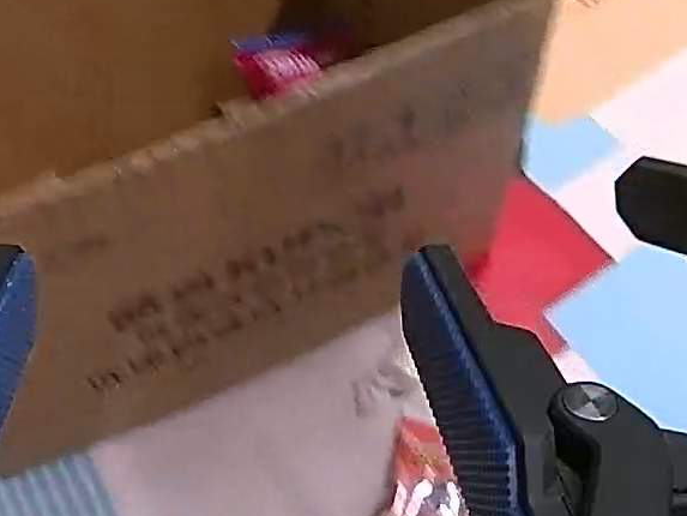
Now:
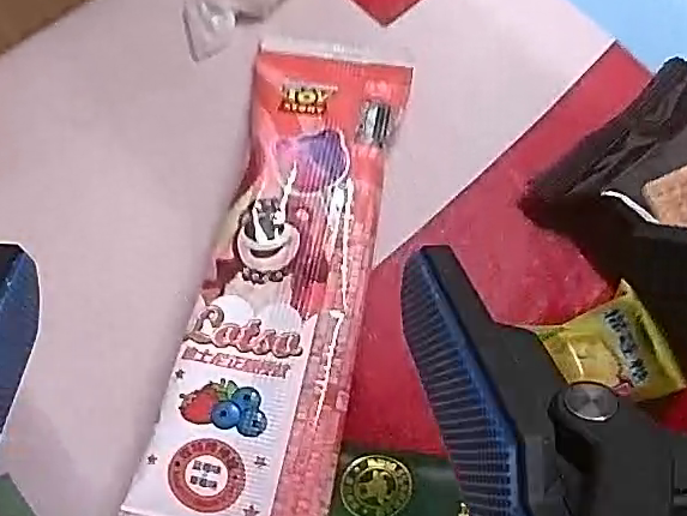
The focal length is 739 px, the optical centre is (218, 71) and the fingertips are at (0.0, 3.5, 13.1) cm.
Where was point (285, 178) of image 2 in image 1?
[411, 509]
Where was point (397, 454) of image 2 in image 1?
out of view
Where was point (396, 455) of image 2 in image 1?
out of view
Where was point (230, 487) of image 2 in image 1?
out of view
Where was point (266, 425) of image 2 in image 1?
out of view
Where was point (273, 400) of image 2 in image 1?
out of view
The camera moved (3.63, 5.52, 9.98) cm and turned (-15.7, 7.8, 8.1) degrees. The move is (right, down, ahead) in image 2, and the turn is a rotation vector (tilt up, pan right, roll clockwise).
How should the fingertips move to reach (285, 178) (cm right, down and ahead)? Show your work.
Same point in image 1: (411, 509)
Lens distortion: too large to triangulate
Depth by eye ≈ 16.1 cm
Right of the camera = (x - centre x) · depth / focal length = (285 - 218) · 16.1 / 739 = 1.5 cm
Down from the camera = (y - centre y) · depth / focal length = (178 - 71) · 16.1 / 739 = 2.3 cm
From the fingertips = (right, down, depth) - fingertips = (1.5, 2.3, 16.1) - (0.0, 3.5, 13.1) = (1.5, -1.2, 3.0) cm
Between the fingers? no
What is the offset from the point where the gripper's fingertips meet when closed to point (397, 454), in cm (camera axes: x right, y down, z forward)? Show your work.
Same point in image 1: out of view, so can't triangulate
Depth by eye ≈ 12.9 cm
Right of the camera ≈ 3.5 cm
Down from the camera ≈ 7.6 cm
From the fingertips = (right, down, depth) - fingertips = (3.5, 7.6, 12.9) - (0.0, 3.5, 13.1) = (3.5, 4.1, -0.2) cm
Between the fingers? no
